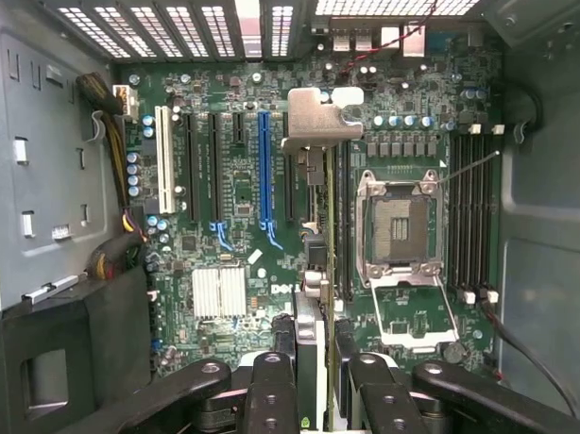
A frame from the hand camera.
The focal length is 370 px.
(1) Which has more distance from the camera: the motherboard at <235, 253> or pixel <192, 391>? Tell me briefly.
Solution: Of pixel <192, 391> and the motherboard at <235, 253>, the camera is farther from the motherboard at <235, 253>.
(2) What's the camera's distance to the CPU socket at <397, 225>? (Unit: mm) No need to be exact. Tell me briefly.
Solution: In camera coordinates, the CPU socket at <397, 225> has a depth of 322 mm.
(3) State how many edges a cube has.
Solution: 12 edges
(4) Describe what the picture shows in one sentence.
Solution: A black gripper holds an upright expansion card with a metal bracket over a green motherboard inside an open computer case.
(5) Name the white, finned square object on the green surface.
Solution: a heatsink
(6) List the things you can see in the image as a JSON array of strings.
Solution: ["motherboard", "computer case", "CPU socket", "memory slots", "expansion slots", "heatsink", "cables", "expansion card", "robot gripper"]
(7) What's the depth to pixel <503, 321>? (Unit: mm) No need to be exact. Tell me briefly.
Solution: From where the picture was taken, pixel <503, 321> is about 327 mm away.
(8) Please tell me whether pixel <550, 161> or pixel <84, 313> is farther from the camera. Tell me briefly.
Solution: Comparing pixel <550, 161> with pixel <84, 313>, the object at greater depth is pixel <550, 161>.
